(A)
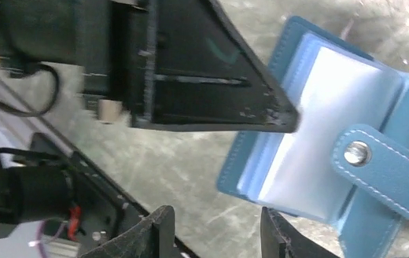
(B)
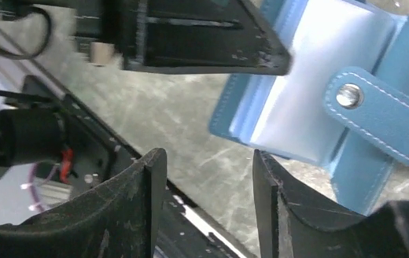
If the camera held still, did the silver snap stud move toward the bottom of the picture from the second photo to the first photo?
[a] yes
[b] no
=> a
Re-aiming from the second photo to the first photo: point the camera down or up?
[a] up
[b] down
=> a
